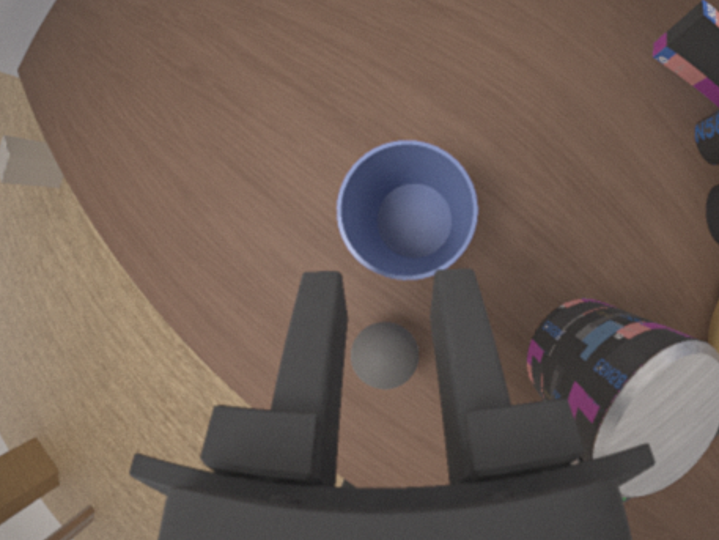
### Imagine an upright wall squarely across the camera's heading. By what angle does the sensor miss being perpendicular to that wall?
Around 13 degrees

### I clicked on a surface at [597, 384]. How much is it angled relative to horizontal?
Around 90 degrees

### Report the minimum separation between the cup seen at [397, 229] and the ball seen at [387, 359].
Around 0.035 m

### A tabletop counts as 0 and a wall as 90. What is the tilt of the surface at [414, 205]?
Around 0 degrees

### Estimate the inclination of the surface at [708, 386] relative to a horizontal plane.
Around 0 degrees

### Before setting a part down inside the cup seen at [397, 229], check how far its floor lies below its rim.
Around 0.070 m

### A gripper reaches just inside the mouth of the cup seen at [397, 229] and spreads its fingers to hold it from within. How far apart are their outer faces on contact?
Around 0.052 m

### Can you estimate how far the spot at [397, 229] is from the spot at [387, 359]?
Around 0.076 m

